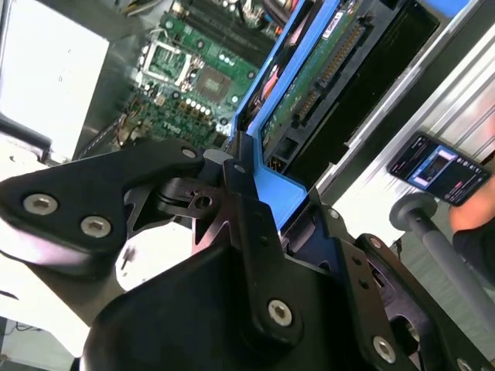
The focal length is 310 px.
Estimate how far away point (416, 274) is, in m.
1.89
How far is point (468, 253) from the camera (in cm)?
61.7
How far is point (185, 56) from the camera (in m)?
0.39
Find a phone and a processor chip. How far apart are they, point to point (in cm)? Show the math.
Phone: pixel (427, 164), depth: about 47.8 cm
Processor chip: pixel (213, 84), depth: about 41.0 cm
Difference across the image: about 34.4 cm
Depth difference = 47.8 - 41.0 = 6.8 cm
Total distance = sqrt(difference across the image^2 + depth difference^2) = sqrt(34.4^2 + 6.8^2) = 35.1 cm
